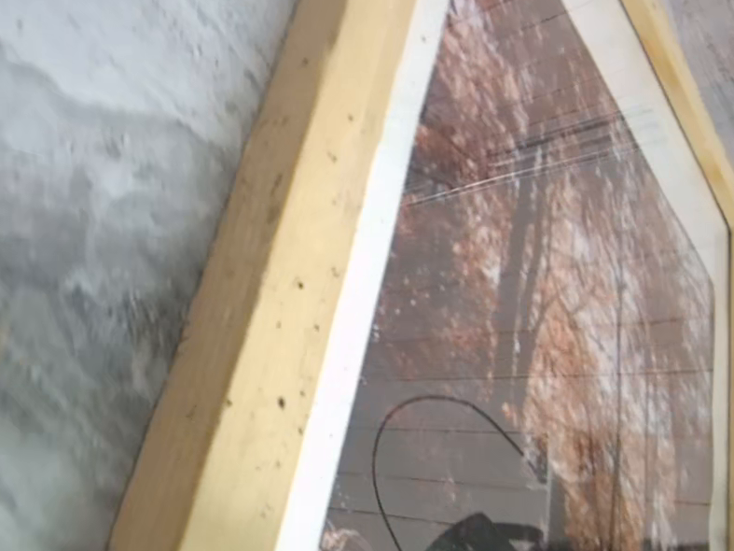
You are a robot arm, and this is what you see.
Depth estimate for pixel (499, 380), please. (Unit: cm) 19.8 cm
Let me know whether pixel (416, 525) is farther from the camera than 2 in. Yes
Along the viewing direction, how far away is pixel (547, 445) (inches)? 8.6 in
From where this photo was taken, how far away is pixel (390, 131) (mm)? 172 mm
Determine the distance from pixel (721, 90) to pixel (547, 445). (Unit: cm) 40.6 cm
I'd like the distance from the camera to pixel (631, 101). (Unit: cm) 34.6 cm
